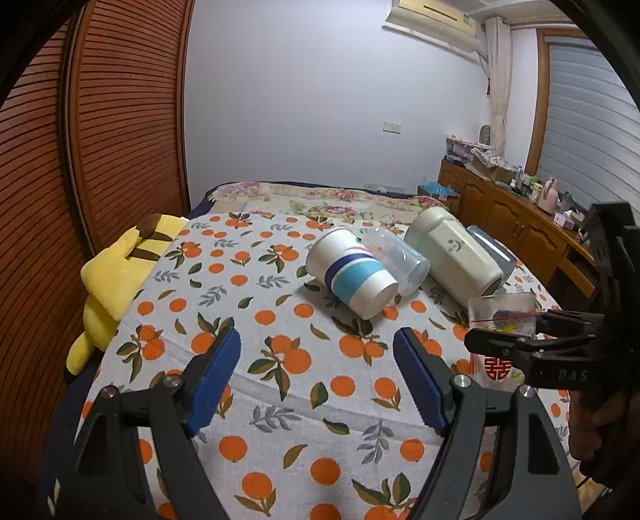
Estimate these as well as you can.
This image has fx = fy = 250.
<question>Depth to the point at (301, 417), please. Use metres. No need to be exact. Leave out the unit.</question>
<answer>0.16</answer>
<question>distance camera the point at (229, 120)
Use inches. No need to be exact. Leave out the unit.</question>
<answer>67</answer>
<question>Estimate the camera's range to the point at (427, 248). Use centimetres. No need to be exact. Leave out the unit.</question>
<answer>30</answer>
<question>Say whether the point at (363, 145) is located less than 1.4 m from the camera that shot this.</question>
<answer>nope</answer>
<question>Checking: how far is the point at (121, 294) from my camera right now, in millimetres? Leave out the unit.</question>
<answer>330</answer>
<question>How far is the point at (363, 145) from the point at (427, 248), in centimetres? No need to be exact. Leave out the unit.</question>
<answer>197</answer>
